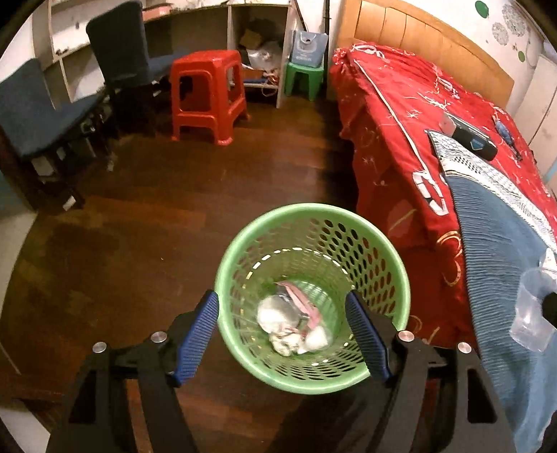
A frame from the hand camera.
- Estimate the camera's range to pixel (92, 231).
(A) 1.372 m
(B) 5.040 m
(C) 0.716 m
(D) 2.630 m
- C
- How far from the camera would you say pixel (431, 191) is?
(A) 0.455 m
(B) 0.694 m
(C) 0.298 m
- C
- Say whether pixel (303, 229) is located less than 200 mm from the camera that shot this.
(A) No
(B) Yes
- A
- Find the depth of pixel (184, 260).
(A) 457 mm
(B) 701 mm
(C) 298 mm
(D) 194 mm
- B
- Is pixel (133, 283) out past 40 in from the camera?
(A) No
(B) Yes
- A
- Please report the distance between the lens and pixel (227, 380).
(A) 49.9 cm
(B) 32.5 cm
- A
